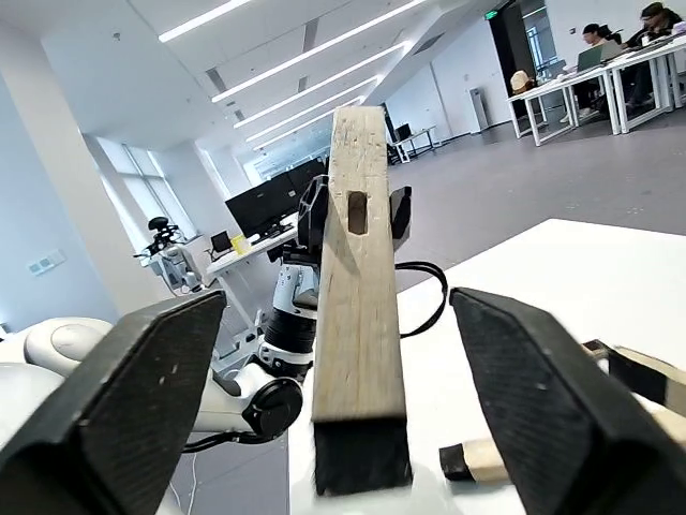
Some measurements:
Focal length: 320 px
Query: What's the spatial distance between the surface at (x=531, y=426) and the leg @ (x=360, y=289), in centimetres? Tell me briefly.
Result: The 3D distance between the surface at (x=531, y=426) and the leg @ (x=360, y=289) comes to 6.0 centimetres.
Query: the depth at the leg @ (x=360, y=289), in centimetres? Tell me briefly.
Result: The leg @ (x=360, y=289) has a depth from the camera of 10.9 centimetres.
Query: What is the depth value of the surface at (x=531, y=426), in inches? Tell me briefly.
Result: The distance between the lens and the surface at (x=531, y=426) is 2.5 inches.
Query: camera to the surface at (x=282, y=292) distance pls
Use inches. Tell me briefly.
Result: Along the camera's viewing axis, the surface at (x=282, y=292) is 14.1 inches out.
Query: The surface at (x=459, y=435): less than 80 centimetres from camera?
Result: Yes.
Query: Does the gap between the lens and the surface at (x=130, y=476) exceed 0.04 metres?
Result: Yes.
